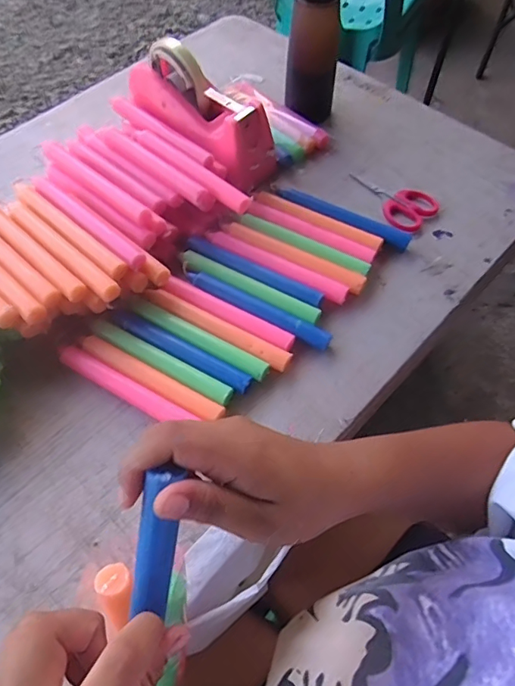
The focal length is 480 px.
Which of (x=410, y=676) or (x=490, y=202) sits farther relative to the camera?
(x=490, y=202)

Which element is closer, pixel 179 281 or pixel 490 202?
pixel 179 281

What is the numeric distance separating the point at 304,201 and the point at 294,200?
1.0 centimetres

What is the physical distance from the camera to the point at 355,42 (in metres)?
1.322

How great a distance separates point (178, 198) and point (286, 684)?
18.28 inches

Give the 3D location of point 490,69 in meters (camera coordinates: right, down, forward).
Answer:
(0.904, -1.061, 1.868)

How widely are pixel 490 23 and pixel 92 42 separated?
1460 millimetres

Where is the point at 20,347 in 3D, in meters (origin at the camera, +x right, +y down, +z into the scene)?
(-0.227, 0.005, 0.459)

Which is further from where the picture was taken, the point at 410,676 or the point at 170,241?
the point at 170,241

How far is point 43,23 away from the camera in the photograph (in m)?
1.999

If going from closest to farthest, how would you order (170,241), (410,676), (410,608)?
(410,676)
(410,608)
(170,241)

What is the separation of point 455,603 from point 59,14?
2496 mm

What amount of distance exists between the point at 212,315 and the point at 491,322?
1.126 meters

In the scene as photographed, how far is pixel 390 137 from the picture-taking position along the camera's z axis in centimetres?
62.2

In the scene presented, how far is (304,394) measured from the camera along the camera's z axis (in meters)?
0.447

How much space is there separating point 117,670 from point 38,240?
387 mm

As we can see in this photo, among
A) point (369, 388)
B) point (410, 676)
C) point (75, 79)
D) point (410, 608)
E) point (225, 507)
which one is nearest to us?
point (225, 507)

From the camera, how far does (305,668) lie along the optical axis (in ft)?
1.242

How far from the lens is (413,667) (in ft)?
0.863

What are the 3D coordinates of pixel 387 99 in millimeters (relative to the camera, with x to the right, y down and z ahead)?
(178, -334, 661)

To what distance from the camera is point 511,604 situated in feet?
0.806

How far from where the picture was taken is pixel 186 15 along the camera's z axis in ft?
6.716

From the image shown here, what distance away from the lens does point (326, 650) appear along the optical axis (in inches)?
14.51
